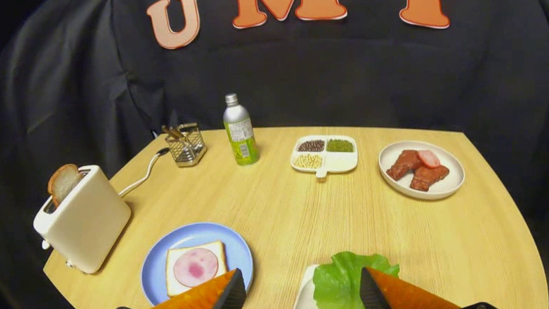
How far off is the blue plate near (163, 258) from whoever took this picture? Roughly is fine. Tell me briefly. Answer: Approximately 14 inches.
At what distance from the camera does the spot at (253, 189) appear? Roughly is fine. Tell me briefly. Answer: 20 inches or so.
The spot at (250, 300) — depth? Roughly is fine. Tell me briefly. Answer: 11 inches.
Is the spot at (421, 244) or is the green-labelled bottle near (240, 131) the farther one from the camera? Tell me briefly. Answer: That would be the green-labelled bottle near (240, 131).
